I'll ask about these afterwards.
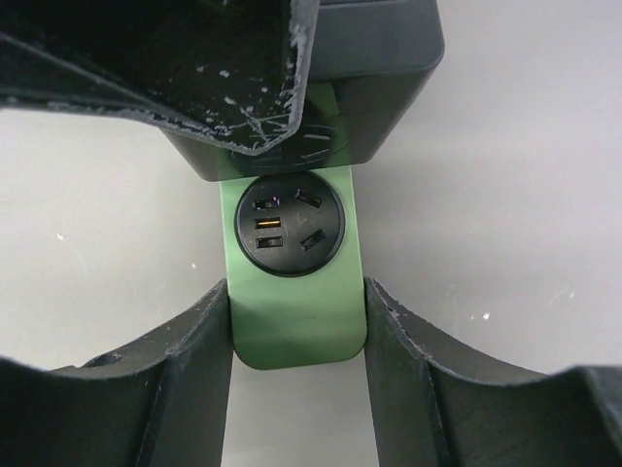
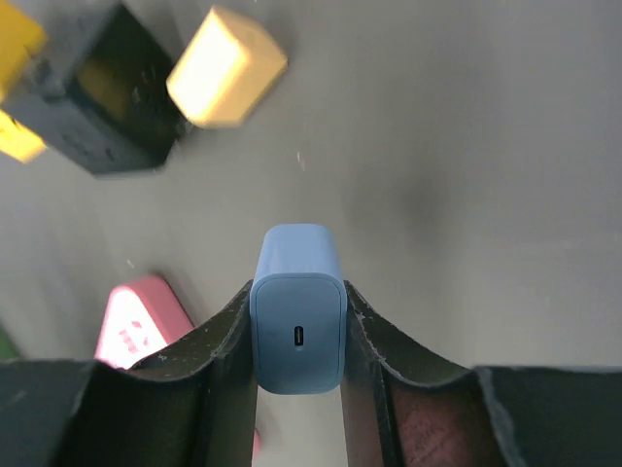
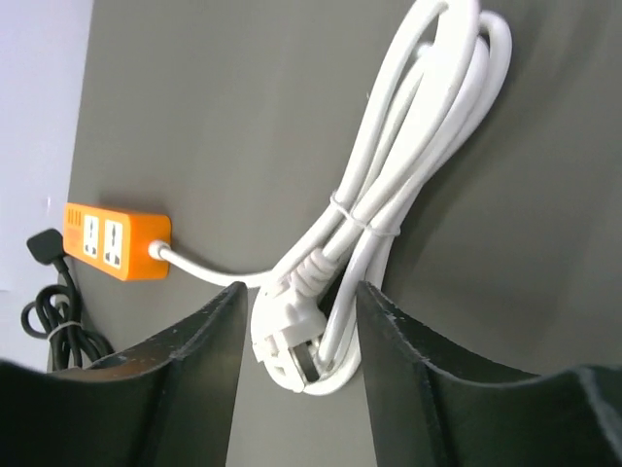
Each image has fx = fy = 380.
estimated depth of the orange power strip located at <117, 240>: 28.3 cm
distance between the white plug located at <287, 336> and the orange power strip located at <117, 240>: 18.6 cm
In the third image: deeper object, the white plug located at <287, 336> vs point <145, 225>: Point <145, 225>
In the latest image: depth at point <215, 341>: 9.4 cm
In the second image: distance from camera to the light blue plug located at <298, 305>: 10.8 cm
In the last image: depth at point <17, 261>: 50.9 cm
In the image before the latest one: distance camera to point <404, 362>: 7.4 cm
